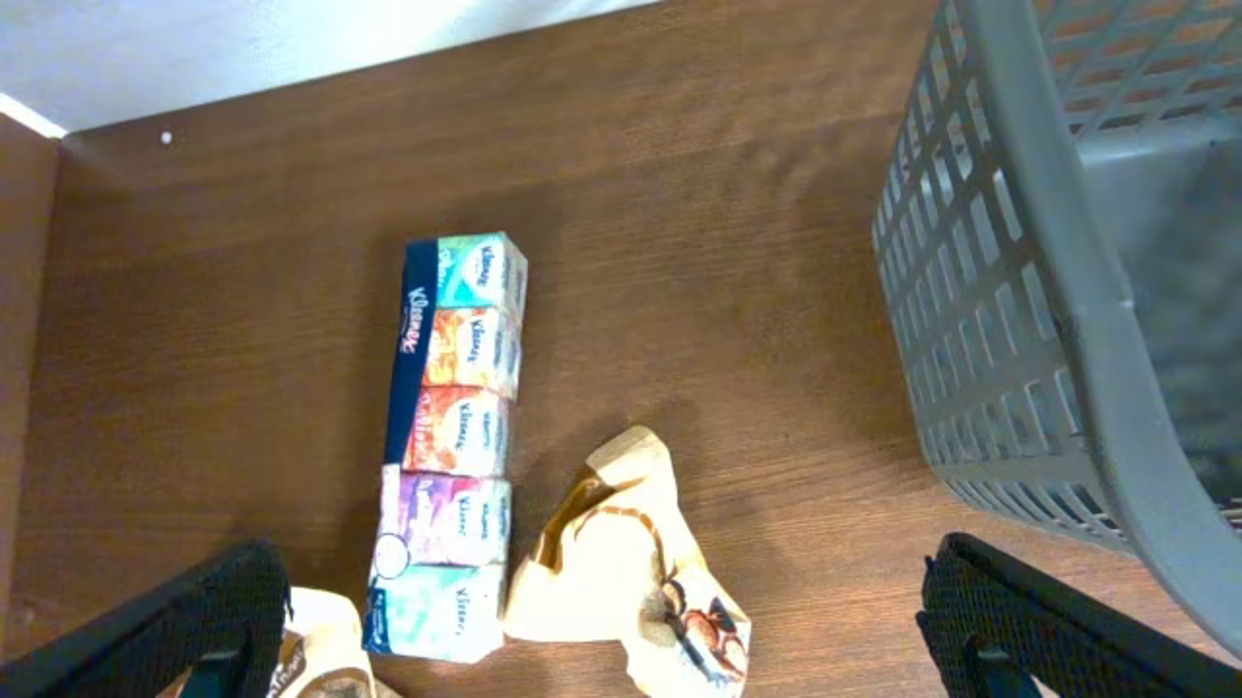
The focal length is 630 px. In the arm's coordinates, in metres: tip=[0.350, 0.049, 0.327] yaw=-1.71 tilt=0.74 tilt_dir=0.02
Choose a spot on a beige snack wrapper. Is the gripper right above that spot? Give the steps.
Beige snack wrapper: at (614, 582)
Where the gripper would land: (691, 538)
Offset right in the picture ~ -0.046 m
Offset up in the picture ~ -0.026 m
Picture right, in the arm's axes = (cos(yaw), sin(yaw)) = (cos(-1.71), sin(-1.71)) = (-0.139, -0.990)
Picture up, in the arm's axes = (-sin(yaw), cos(yaw)) = (0.990, -0.139)
Move = offset right * picture right + offset up * picture up = -0.046 * (-0.139, -0.990) + (-0.026) * (0.990, -0.139) = (-0.019, 0.049) m
Target = tip + move = (0.350, 0.049) + (-0.019, 0.049) = (0.331, 0.098) m
Distance to move = sqrt((-0.019)**2 + 0.049**2) = 0.053 m
Lined up (within 0.02 m)? 0.053 >= 0.02, so no
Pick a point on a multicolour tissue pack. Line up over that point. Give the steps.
Multicolour tissue pack: at (441, 539)
Where the gripper would land: (691, 538)
Offset right in the picture ~ -0.147 m
Offset up in the picture ~ -0.002 m
Picture right, in the arm's axes = (cos(yaw), sin(yaw)) = (cos(-1.71), sin(-1.71)) = (-0.139, -0.990)
Picture up, in the arm's axes = (-sin(yaw), cos(yaw)) = (0.990, -0.139)
Move = offset right * picture right + offset up * picture up = -0.147 * (-0.139, -0.990) + (-0.002) * (0.990, -0.139) = (0.018, 0.146) m
Target = tip + move = (0.350, 0.049) + (0.018, 0.146) = (0.368, 0.195) m
Distance to move = sqrt(0.018**2 + 0.146**2) = 0.147 m
Lined up to begin with (within 0.02 m)? 0.147 >= 0.02, so no
